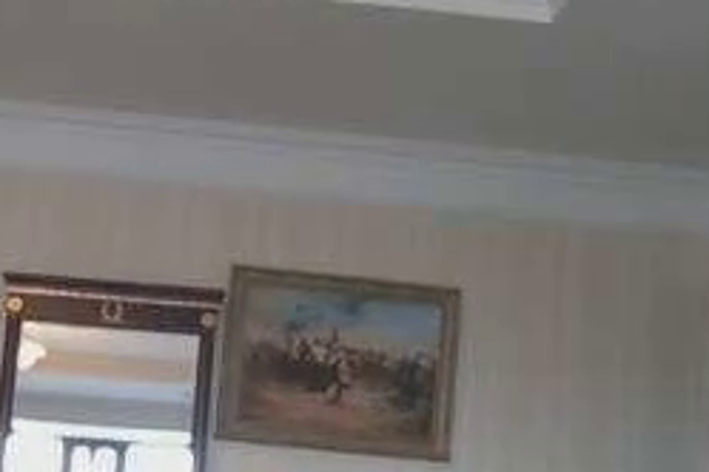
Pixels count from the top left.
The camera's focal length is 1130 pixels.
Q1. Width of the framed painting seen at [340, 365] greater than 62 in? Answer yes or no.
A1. no

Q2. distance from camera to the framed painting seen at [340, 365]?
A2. Roughly 392.2 cm.

